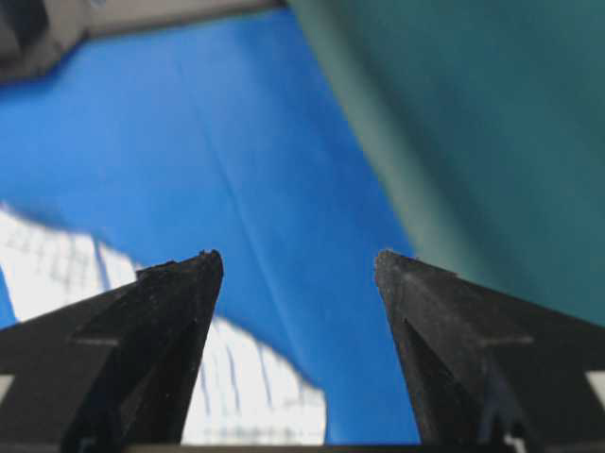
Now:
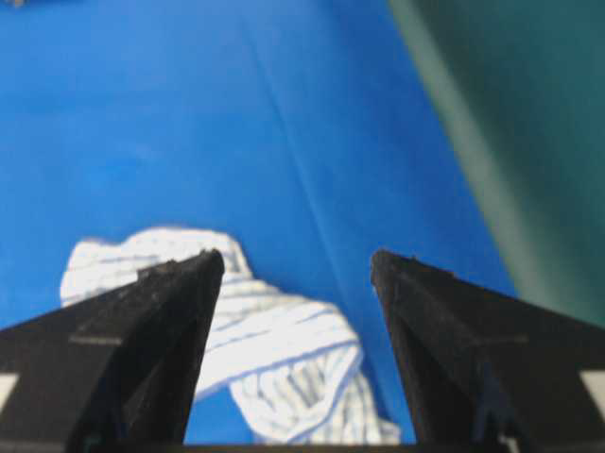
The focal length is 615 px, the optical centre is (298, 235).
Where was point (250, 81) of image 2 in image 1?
[202, 161]
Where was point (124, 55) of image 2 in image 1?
[83, 144]
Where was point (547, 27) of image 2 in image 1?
[464, 99]
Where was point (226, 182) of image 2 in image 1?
[182, 256]
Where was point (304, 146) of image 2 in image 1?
[255, 218]
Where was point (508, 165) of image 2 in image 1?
[445, 224]
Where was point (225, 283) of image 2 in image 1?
hidden
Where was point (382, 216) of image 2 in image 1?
[331, 279]
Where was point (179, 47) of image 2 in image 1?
[135, 134]
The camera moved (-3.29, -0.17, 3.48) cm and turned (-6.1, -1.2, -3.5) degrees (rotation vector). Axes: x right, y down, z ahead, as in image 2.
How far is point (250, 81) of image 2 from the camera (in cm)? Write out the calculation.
In image 1: (202, 161)
Lens distortion: small
Corrected for the turn = (202, 161) rotated by (6.1, 1.2, 3.5) degrees = (220, 88)
Parallax in x = 220 - 250 = -30 px
Pixels from centre = 220 - 298 = -78 px
Depth = (focal length · move right - pixels from centre · move ahead) / parallax = (615 · (-3.29) - (-78) · 3.48) / (-30) = (-2023.35 - (-271.44)) / (-30) = -1751.91 / (-30) = 58.4 cm
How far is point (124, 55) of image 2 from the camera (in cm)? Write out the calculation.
In image 1: (83, 144)
Lens distortion: small
Corrected for the turn = (83, 144) rotated by (6.1, 1.2, 3.5) degrees = (101, 64)
Parallax in x = 101 - 124 = -23 px
Pixels from centre = 101 - 298 = -197 px
Depth = (focal length · move right - pixels from centre · move ahead) / parallax = (615 · (-3.29) - (-197) · 3.48) / (-23) = (-2023.35 - (-685.56)) / (-23) = -1337.79 / (-23) = 58.2 cm
